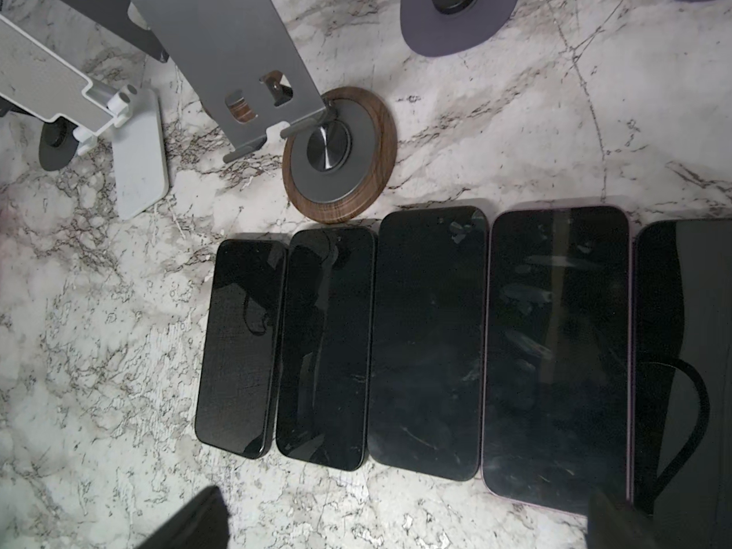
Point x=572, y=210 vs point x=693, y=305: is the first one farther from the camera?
yes
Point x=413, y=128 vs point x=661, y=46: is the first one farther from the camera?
yes
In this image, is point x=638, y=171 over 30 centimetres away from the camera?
no
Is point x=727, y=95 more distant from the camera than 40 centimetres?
no
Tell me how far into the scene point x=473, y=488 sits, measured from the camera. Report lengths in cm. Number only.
21.0
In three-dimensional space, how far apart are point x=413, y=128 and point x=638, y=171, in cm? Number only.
13.8
